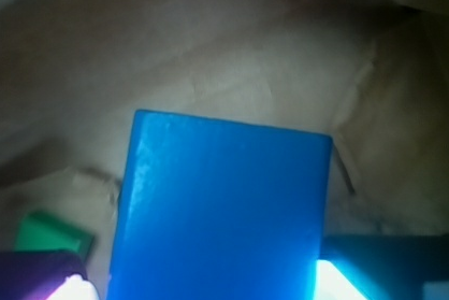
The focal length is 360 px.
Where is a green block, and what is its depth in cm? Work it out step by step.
Location: (43, 232)
Edge pixels: (19, 230), (92, 238)
Apparent size = √((92 - 19)² + (238 - 230)²) = 73 px
Physical size ≈ 3.3 cm
Distance = focal length × physical size / apparent size = 360 × 3.3 / 73 = 16.3 cm
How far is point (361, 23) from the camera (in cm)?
13.9
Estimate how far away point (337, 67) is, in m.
0.145
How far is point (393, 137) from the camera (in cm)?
14.1
